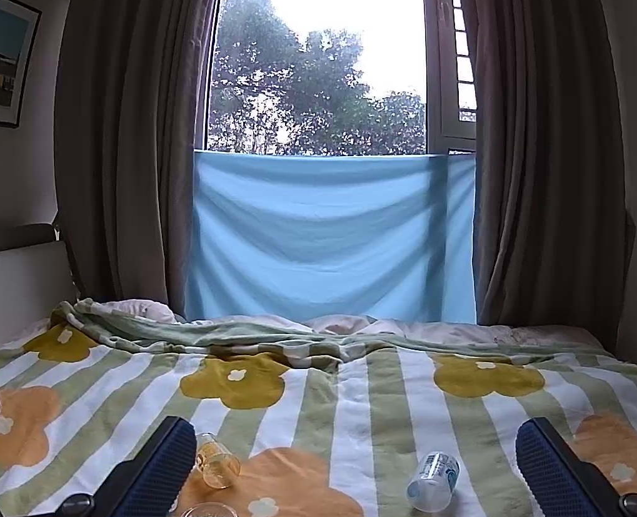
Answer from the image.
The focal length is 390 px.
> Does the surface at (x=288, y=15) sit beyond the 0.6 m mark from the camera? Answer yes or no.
Yes
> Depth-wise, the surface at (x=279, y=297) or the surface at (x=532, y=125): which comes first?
The surface at (x=532, y=125)
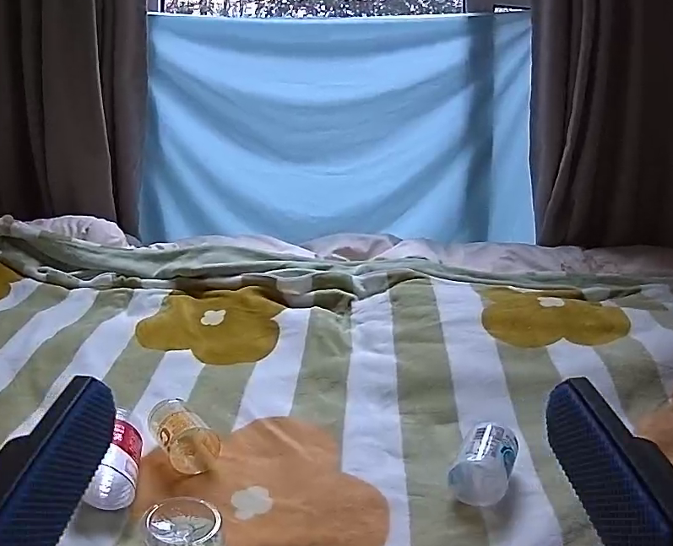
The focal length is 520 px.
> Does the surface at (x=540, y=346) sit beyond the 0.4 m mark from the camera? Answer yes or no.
Yes
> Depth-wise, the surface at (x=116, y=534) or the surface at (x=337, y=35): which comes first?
The surface at (x=116, y=534)
